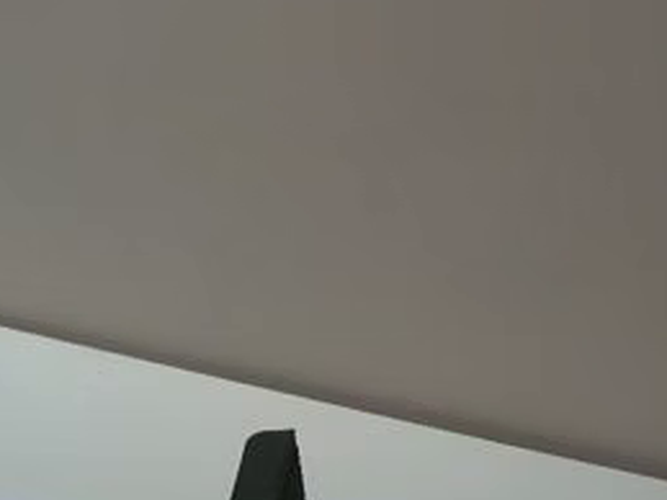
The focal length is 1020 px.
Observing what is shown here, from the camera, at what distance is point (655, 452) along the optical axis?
484 mm

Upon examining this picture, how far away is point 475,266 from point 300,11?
14.8 centimetres

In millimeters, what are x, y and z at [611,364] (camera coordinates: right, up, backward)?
(134, -55, -478)

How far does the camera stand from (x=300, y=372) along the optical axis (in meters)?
0.554

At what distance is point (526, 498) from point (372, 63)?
21.5 centimetres

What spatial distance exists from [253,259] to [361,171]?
8.2 centimetres

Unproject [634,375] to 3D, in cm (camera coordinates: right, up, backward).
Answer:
(14.5, -6.0, -47.5)

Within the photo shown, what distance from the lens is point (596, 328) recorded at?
47.5 cm

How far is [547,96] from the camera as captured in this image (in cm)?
44.7

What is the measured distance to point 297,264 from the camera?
0.532 meters

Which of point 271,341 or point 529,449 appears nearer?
point 529,449

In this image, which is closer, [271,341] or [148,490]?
[148,490]

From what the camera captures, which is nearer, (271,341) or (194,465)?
(194,465)

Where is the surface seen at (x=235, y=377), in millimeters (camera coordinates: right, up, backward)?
(-51, -69, -572)

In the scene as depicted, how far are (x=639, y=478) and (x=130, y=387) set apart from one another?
0.264 meters

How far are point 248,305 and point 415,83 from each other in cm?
15.8

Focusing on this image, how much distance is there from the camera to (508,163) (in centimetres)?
46.6

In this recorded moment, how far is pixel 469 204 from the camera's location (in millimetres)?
481

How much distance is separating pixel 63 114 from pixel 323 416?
211 millimetres

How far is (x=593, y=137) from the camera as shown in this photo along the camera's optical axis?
17.49 inches

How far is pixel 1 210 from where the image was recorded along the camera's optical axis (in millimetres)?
602
